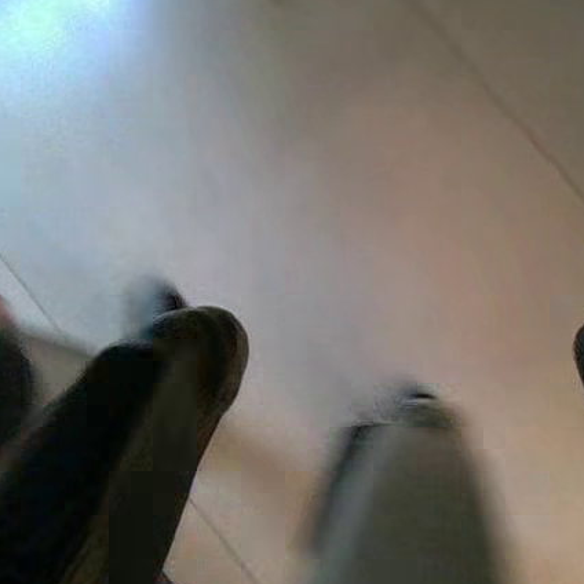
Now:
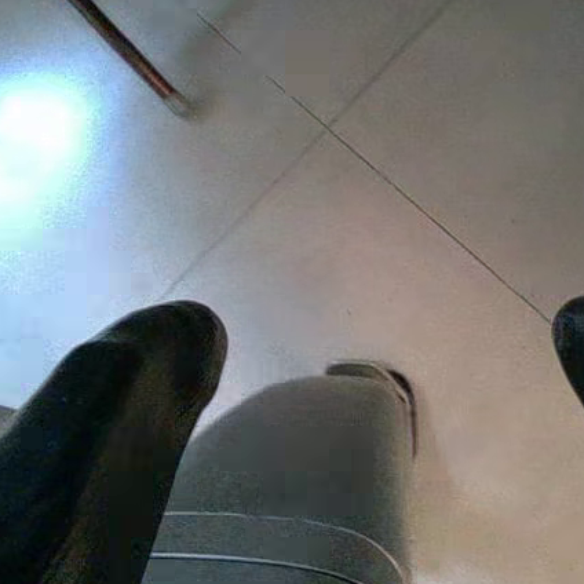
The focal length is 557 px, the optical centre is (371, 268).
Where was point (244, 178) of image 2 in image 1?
[334, 72]
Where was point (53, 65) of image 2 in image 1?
out of view
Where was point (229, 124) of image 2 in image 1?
[320, 9]
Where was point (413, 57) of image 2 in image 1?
out of view
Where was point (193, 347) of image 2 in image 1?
on the gripper
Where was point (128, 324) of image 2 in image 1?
on the gripper
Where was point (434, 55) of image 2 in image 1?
out of view
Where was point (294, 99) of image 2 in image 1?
out of view
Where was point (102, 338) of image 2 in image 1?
on the gripper
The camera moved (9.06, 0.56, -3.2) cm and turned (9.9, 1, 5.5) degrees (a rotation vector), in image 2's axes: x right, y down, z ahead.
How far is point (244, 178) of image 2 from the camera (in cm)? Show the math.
Same point in image 1: (334, 72)
Lens distortion: small
Without the rotation = (334, 72) rotated by (-9.9, -1, -5.5) degrees = (313, 179)
Shift in x = 313 - 244 = 69 px
Pixels from centre = 313 - 371 = -58 px
Depth = (focal length * move right - pixels from centre * move ahead) / shift = (557 * 9.06 - (-58) * (-3.2)) / 69 = (5046.42 - 185.6) / 69 = 4860.82 / 69 = 70.4 cm
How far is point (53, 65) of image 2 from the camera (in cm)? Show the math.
Same point in image 1: out of view, so can't triangulate
Estimated depth ~ 77.1 cm
